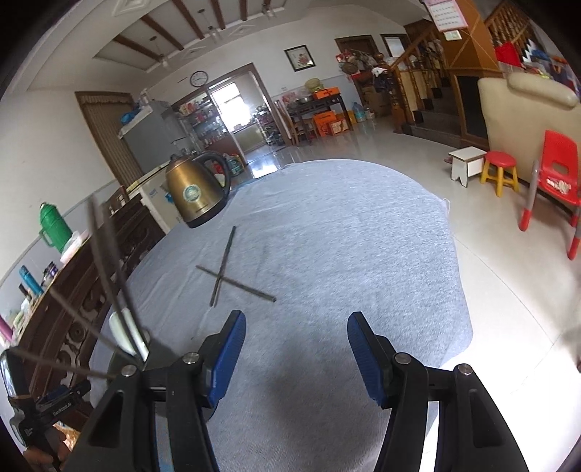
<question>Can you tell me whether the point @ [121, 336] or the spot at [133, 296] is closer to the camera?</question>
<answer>The point @ [121, 336].</answer>
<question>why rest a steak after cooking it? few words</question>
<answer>so it keeps more of its juices</answer>
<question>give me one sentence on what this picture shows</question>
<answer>A tilted view of a home interior with a kettle and two dark sticks on a grey-blue covered table, black gripper fingers in the foreground, and a red chair, a small stool and wooden stairs in the background.</answer>
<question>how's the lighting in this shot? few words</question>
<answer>bright and fairly even</answer>
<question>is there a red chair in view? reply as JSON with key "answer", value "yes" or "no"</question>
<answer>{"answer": "yes"}</answer>
